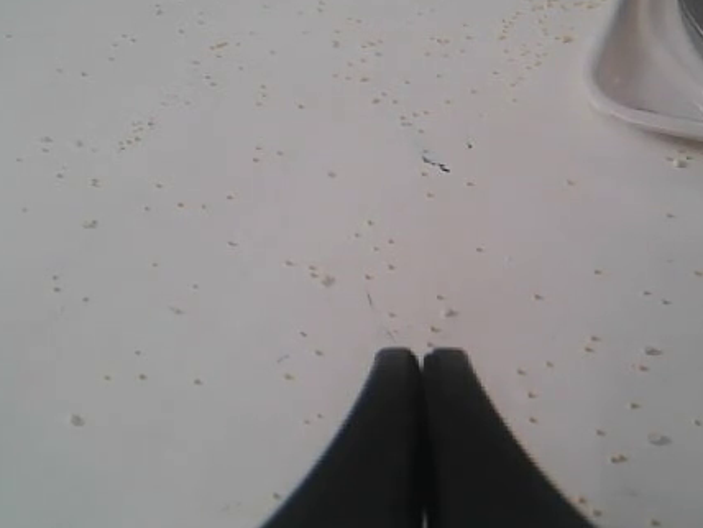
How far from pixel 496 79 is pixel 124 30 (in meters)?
0.19

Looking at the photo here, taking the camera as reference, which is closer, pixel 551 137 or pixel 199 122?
pixel 551 137

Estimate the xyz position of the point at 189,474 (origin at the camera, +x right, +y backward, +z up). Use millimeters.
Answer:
(-48, -257, -63)

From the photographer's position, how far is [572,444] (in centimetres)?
24.3

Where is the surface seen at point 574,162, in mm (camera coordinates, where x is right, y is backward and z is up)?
(88, -313, 40)

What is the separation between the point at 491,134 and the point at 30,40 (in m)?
0.24

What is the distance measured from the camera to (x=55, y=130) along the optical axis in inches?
14.50

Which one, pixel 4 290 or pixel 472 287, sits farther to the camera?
pixel 4 290

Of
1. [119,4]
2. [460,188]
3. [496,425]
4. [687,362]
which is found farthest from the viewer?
[119,4]

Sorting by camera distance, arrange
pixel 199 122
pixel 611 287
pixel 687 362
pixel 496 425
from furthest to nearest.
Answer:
pixel 199 122 → pixel 611 287 → pixel 687 362 → pixel 496 425

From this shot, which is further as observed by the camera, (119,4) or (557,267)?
(119,4)

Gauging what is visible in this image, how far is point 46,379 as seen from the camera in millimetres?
286

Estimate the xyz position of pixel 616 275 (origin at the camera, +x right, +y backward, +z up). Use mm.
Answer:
(92, -277, -4)

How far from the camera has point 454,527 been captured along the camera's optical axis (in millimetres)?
75

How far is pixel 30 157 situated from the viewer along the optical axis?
1.179ft

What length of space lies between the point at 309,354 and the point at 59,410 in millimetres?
82

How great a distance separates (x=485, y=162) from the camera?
31.9 cm

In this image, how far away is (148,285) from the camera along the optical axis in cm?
30.5

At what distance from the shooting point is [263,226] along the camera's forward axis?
315 millimetres

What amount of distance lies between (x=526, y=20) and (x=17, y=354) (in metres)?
0.26

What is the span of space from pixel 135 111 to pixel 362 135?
0.352 feet

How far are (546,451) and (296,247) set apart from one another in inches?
4.64

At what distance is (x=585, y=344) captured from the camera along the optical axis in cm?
26.3
